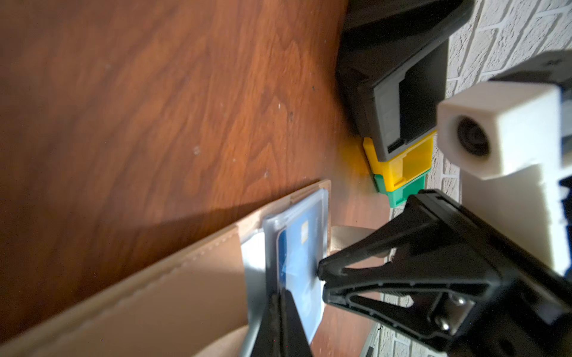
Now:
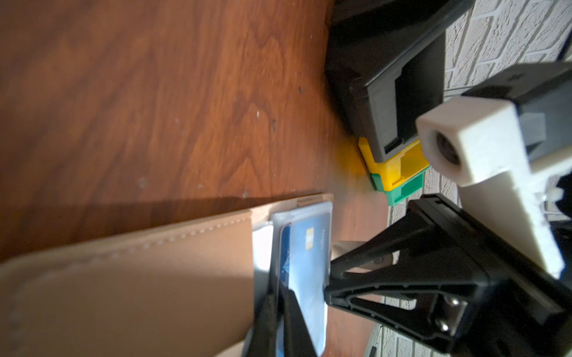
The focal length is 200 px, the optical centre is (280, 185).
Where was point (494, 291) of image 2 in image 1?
moved
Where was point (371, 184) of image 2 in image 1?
[374, 185]
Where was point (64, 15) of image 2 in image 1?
[157, 20]
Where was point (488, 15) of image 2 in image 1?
[493, 26]
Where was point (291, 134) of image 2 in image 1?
[305, 127]
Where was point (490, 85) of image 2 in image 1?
moved
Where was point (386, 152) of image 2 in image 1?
[389, 151]
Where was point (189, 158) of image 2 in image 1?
[228, 136]
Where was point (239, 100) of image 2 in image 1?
[266, 93]
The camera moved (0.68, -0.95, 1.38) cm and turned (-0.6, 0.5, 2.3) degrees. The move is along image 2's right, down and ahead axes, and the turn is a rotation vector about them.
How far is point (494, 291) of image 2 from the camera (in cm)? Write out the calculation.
Match in image 1: it moved, so can't triangulate
Depth by eye: about 10.5 cm
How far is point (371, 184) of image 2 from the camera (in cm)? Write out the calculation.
Match in image 1: (374, 185)
Lens distortion: small
Corrected for the turn = (374, 185) rotated by (0.6, -0.5, -2.3) degrees = (372, 179)
Disparity in y = 179 - 184 = -5 px, too small to triangulate
Depth by eye: about 36.1 cm
